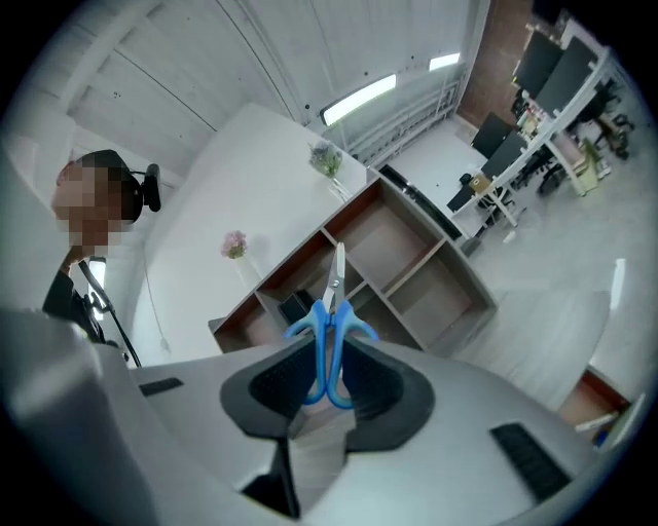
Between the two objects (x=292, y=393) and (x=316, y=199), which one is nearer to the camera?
(x=292, y=393)

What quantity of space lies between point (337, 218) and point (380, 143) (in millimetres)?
3444

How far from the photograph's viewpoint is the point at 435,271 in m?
0.486

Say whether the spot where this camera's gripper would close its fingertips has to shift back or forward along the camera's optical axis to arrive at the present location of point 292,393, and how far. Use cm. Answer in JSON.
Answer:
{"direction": "back", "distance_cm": 2.5}

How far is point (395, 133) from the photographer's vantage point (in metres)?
2.657

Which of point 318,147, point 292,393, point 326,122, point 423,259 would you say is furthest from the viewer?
point 326,122

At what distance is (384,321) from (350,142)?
283.4 centimetres

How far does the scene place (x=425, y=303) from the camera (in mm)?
483

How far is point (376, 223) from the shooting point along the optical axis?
1.799 feet

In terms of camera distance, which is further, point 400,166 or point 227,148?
point 400,166

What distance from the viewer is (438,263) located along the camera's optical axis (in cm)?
48.5

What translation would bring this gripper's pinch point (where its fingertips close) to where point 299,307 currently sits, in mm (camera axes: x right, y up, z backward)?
(-85, -87, -376)

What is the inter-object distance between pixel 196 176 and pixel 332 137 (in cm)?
186.1

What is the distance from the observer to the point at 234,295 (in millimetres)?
699

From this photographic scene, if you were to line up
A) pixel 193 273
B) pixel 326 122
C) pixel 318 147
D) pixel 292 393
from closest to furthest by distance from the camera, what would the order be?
pixel 292 393 < pixel 318 147 < pixel 193 273 < pixel 326 122

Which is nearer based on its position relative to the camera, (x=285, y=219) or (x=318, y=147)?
(x=318, y=147)

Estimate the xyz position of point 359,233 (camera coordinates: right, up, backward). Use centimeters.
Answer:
(11.2, 11.1, -56.0)

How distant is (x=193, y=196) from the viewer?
36.23 inches

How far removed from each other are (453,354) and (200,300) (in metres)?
1.195

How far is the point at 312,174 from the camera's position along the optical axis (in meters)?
0.668

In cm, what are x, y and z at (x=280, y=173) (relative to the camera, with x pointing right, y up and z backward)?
(-24.9, 46.7, -71.7)

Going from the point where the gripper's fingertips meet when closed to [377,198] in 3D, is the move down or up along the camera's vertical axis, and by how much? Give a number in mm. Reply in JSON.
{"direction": "up", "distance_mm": 296}

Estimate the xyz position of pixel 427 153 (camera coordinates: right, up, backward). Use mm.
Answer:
(2313, 2598, -2854)

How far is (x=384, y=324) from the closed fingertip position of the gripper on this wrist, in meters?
0.476

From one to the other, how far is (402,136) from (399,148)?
306mm

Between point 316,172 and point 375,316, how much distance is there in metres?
0.670

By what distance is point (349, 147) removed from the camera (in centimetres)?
226.1
